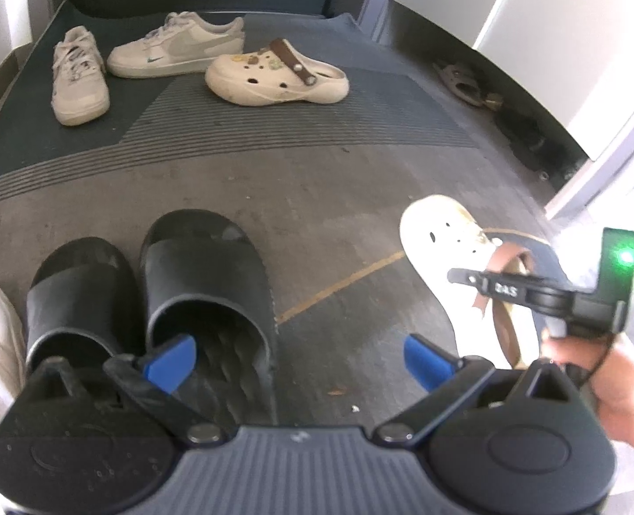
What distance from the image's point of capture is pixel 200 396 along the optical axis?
23.9cm

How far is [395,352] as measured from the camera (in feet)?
1.084

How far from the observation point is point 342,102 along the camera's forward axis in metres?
0.582

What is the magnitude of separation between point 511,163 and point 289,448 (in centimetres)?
81.7

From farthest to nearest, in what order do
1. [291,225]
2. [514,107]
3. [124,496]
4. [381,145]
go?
[514,107] → [381,145] → [291,225] → [124,496]

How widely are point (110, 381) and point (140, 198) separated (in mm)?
337

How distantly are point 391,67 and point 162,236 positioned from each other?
781 millimetres

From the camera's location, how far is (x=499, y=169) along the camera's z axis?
625 millimetres

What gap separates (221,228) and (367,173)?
0.249 meters

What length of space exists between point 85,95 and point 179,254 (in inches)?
14.70

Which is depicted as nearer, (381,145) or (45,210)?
(45,210)

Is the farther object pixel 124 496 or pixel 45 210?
pixel 45 210

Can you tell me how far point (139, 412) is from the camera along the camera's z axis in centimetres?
6.8

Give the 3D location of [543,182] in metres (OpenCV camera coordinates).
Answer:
(0.586, -0.194, 0.681)

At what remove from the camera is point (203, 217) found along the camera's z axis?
0.326m

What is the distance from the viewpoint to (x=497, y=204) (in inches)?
21.29

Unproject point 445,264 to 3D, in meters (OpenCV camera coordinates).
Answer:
(0.130, 0.006, 0.315)

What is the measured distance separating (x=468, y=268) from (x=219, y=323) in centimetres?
23.1

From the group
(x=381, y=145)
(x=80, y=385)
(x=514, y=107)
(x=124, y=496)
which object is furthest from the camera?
(x=514, y=107)

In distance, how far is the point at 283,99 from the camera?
1.682ft

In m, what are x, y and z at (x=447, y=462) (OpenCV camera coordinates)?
(0.026, 0.040, 0.051)

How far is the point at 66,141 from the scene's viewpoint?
0.370 meters

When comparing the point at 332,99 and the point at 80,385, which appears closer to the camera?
the point at 80,385
